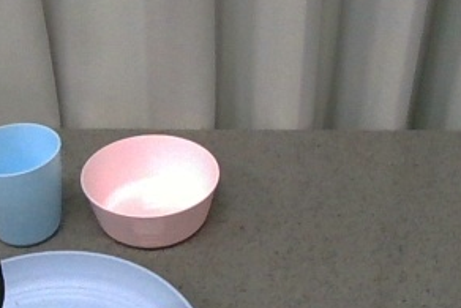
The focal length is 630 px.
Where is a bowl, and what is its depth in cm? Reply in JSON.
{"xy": [150, 185], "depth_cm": 60.5}
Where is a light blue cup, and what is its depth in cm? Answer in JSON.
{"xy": [27, 221], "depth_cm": 52.5}
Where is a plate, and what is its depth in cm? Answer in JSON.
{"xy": [76, 305], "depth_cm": 47.1}
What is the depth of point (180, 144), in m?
0.604
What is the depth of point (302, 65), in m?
0.671
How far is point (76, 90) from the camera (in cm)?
70.1
